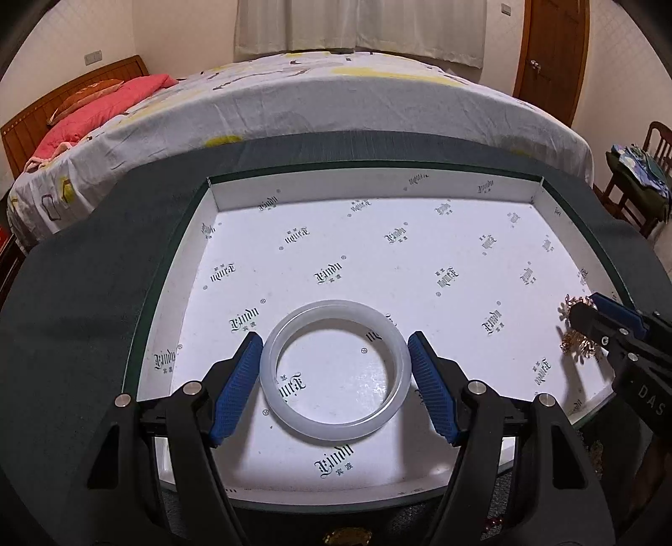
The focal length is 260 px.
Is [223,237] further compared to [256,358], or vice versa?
[223,237]

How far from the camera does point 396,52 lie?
1189 millimetres

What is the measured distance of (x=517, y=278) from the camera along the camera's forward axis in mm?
158

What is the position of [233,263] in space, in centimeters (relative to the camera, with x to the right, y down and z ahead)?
(-7.2, -0.5, 17.1)

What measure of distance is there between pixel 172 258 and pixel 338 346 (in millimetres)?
114

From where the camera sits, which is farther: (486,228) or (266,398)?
(486,228)

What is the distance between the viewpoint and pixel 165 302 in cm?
12.6

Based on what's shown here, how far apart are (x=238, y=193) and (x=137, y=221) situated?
13.4cm

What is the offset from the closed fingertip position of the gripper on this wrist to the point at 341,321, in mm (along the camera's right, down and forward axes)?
(3, -7, 11)

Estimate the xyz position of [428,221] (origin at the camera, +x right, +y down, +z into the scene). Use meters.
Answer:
(0.073, -0.040, 0.195)

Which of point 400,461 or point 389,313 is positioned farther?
point 389,313

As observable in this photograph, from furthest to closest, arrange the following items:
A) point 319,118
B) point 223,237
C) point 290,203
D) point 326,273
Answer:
point 319,118 → point 290,203 → point 223,237 → point 326,273

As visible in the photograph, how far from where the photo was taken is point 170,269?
135mm

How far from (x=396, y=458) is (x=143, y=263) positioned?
227 millimetres

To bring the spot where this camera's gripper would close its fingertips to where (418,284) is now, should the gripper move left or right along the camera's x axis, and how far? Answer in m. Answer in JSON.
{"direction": "right", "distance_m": 0.051}

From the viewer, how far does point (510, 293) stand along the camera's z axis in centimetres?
15.0

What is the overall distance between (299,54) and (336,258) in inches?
62.57

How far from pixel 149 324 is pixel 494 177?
290 millimetres

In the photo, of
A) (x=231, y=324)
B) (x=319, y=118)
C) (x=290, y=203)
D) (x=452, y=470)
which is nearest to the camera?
(x=452, y=470)

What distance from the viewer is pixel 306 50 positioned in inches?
47.20

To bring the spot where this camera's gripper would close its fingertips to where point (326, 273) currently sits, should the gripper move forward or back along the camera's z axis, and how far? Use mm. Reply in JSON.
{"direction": "forward", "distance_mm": 33}

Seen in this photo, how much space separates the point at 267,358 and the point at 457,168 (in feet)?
0.69

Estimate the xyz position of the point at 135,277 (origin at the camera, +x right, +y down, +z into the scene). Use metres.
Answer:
(-0.164, 0.005, 0.165)

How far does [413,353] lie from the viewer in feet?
0.35

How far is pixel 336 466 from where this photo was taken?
0.305 feet

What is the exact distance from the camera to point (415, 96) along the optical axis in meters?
0.35

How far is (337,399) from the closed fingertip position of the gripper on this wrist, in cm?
3.2
